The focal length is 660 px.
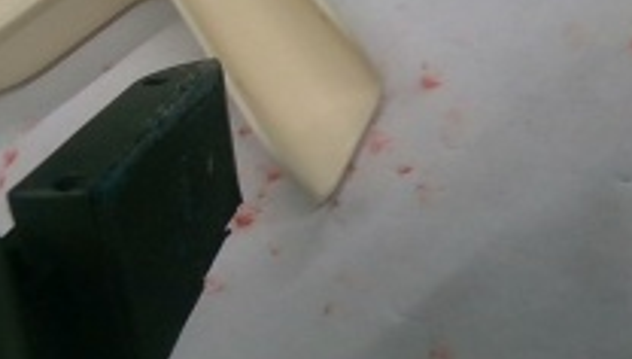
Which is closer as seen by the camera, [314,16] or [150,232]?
[150,232]

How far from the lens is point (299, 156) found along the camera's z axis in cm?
15.0

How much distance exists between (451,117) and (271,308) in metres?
0.054

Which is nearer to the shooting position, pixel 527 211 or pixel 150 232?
pixel 150 232

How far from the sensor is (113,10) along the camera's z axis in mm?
183

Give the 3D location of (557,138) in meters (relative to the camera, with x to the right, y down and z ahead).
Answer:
(0.049, -0.008, 0.128)

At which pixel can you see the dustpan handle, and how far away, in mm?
(290, 53), 162 mm

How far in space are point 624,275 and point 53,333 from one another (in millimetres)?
91

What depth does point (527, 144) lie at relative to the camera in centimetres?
13.0

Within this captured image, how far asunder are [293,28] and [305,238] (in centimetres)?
5.4

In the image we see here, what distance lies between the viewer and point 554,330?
0.380ft

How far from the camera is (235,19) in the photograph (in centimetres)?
17.2

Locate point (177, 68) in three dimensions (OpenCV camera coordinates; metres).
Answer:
(-0.021, -0.017, 0.107)

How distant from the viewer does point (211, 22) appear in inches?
6.88

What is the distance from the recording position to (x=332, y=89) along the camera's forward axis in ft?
0.502

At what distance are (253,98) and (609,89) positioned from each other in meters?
0.082

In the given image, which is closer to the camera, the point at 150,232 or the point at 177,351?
the point at 150,232

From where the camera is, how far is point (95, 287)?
0.078 metres
